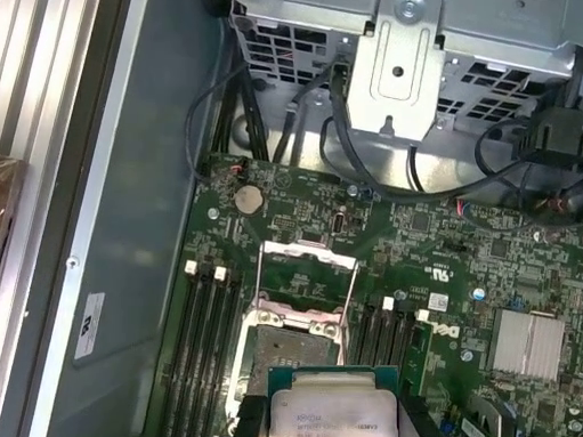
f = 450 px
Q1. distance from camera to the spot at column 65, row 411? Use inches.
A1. Maybe 8.0 in.

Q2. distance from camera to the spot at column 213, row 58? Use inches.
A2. Maybe 12.7 in.

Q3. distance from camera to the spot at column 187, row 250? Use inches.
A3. Maybe 12.8 in.

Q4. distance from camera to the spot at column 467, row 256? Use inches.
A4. Maybe 12.4 in.

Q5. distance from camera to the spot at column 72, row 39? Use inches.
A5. Maybe 14.6 in.

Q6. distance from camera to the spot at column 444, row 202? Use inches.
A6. Maybe 12.6 in.

